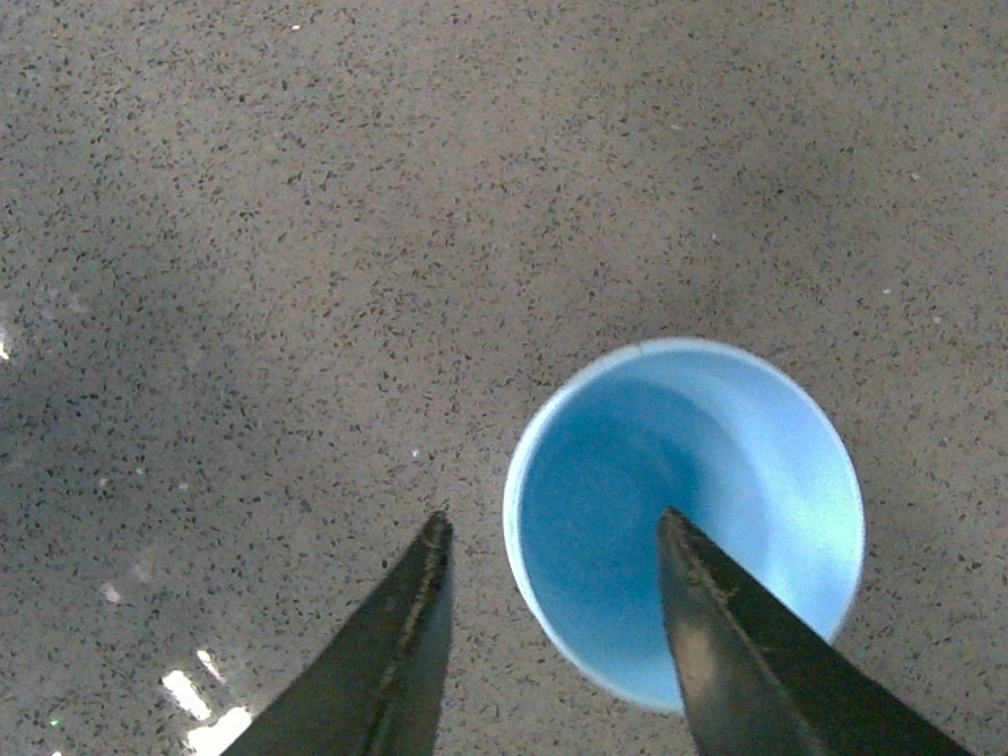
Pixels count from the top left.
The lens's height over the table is 22.8 centimetres.
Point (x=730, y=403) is 6.9 centimetres above the table.
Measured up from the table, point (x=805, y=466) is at 8.1 centimetres.
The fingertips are 12.6 centimetres off the table.
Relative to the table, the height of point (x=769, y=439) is 7.4 centimetres.
